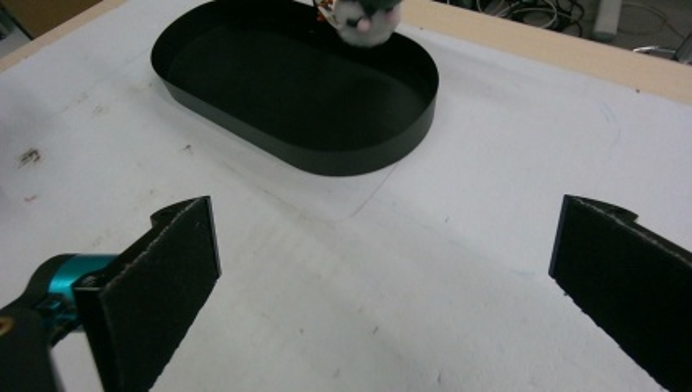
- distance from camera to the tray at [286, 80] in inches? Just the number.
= 13.5
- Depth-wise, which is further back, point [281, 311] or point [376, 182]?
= point [376, 182]
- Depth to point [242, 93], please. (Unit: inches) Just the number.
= 13.4
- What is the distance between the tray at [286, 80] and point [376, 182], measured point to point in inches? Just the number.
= 5.9
